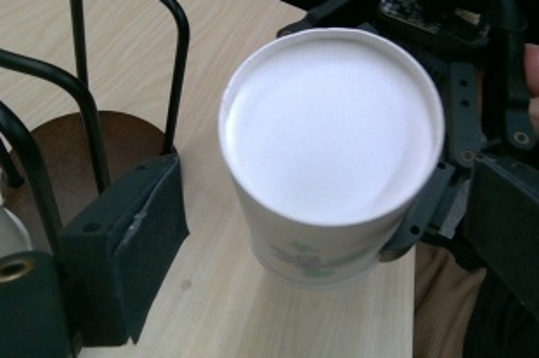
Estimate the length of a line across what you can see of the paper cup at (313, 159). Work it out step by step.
True span ≈ 5.0 cm
Edge pixels: (234, 185), (443, 119)
Apparent span = √((443 - 234)² + (185 - 119)²) = 219 px
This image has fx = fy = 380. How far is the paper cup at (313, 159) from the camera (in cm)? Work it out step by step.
Depth = focal length · true span / apparent span = 380 · 5.0 / 219 = 8.7 cm
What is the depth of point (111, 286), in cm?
6.2
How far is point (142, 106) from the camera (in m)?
0.31
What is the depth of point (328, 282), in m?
0.13
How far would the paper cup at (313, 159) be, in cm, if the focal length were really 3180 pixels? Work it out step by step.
Depth = focal length · true span / apparent span = 3180 · 5.0 / 219 = 72.6 cm
